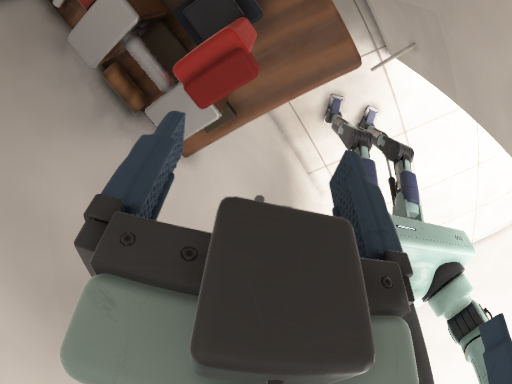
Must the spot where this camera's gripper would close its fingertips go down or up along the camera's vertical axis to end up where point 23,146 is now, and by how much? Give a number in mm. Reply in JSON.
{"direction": "up", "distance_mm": 31}

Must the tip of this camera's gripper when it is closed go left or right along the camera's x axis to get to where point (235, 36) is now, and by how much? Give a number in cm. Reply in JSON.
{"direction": "left", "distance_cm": 2.2}

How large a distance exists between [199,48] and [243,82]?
51 millimetres

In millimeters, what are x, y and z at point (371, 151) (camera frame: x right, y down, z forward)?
(652, -228, 1395)

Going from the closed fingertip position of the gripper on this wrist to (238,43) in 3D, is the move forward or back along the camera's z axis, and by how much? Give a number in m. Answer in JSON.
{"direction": "forward", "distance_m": 0.048}

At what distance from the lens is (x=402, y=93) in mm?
1143

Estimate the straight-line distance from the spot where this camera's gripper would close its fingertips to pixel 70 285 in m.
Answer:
0.274

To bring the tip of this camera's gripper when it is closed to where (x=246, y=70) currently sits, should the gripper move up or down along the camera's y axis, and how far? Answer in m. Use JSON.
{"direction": "up", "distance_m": 0.079}

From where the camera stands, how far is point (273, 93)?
44.2 centimetres

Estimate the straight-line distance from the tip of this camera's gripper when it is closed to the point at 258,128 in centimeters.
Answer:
93.4

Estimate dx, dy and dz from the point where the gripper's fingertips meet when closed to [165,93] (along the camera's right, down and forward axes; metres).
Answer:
(-0.135, -0.117, 0.195)

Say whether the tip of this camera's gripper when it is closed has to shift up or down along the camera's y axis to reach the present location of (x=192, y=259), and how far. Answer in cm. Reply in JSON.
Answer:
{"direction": "down", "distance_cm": 4.3}

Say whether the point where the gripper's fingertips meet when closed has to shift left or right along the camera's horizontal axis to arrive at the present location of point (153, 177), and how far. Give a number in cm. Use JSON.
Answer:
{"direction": "left", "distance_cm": 4.5}

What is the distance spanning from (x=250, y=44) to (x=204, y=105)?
75 millimetres

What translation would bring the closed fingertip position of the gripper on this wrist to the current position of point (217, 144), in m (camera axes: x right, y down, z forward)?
(-0.107, -0.102, 0.546)

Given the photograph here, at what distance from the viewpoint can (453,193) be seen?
1549mm

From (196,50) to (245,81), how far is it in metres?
0.053

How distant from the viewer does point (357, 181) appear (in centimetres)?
12.9

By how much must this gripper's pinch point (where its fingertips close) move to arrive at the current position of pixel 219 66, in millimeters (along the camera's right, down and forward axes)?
(-36, -83, 55)

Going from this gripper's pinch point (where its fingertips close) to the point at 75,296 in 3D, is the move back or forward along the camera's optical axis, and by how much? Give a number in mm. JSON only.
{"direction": "forward", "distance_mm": 89}
